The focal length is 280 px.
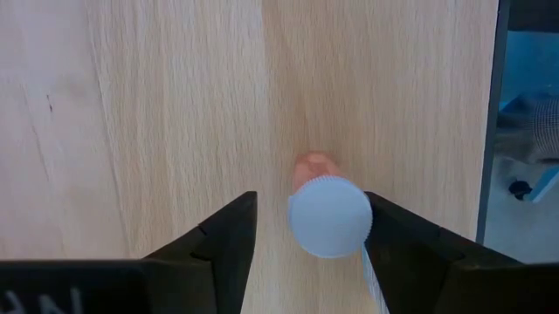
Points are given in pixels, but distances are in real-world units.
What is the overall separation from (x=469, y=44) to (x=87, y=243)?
0.915ft

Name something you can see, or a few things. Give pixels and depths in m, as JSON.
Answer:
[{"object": "white cap", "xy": [331, 215], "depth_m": 0.088}]

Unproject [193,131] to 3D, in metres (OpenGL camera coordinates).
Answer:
(-0.047, 0.015, -0.150)

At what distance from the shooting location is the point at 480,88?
14.2 cm

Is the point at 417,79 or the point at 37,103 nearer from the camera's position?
the point at 417,79

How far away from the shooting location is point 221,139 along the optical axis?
151 mm

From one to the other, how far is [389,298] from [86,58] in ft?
0.72

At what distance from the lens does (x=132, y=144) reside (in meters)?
0.15

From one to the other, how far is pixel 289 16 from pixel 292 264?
13.5cm

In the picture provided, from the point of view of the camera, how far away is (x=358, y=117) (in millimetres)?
148

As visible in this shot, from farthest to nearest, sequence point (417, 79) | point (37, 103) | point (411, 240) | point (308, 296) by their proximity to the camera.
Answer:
point (37, 103)
point (308, 296)
point (417, 79)
point (411, 240)

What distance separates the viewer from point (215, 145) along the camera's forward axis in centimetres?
15.2

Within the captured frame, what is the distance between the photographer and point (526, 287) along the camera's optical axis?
4.0 centimetres

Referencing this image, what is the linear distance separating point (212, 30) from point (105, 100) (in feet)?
0.22

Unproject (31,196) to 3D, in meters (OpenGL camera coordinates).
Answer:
(-0.184, -0.027, -0.205)

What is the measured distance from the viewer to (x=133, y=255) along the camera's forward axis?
0.542ft

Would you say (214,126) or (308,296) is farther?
(308,296)

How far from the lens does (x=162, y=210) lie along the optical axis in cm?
15.9
